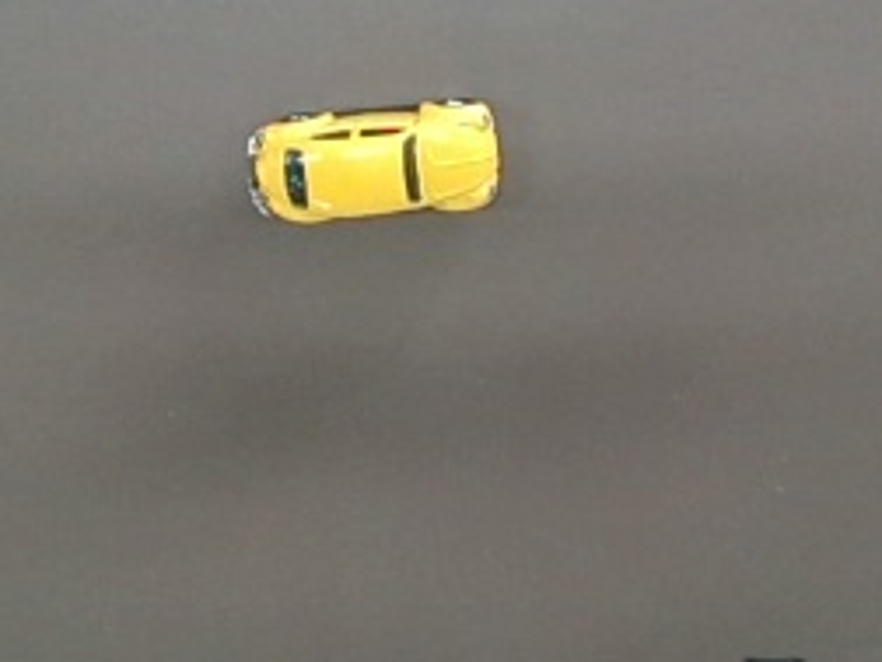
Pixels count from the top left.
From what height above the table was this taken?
0.597 meters
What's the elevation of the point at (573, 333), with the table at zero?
0.000 meters
